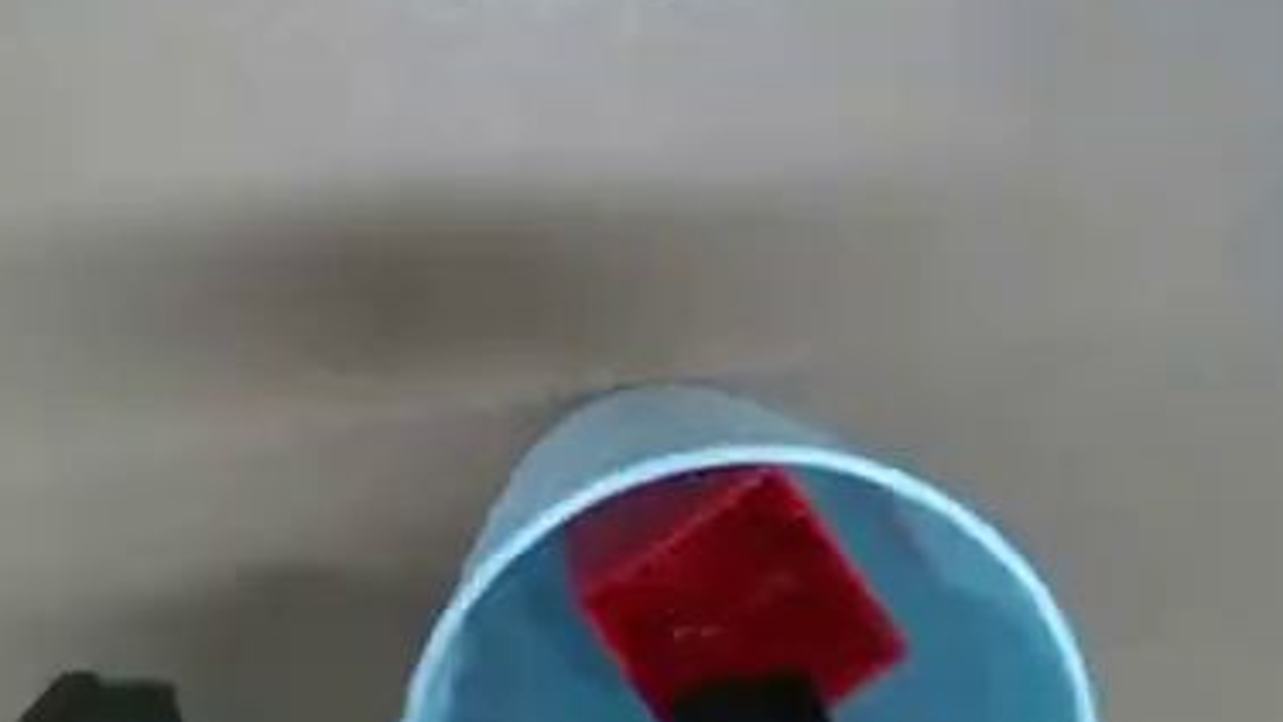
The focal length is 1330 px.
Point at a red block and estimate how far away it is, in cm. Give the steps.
Location: (709, 573)
Endpoints: (625, 669), (827, 528)
Span in the image = √((827 - 625)² + (669 - 528)²) = 246 px
Physical span ≈ 3.1 cm
Distance = focal length · physical span / span in the image = 1330 · 3.1 / 246 = 16.8 cm
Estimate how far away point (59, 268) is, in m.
0.216
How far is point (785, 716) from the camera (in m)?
0.130
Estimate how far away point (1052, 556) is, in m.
0.226
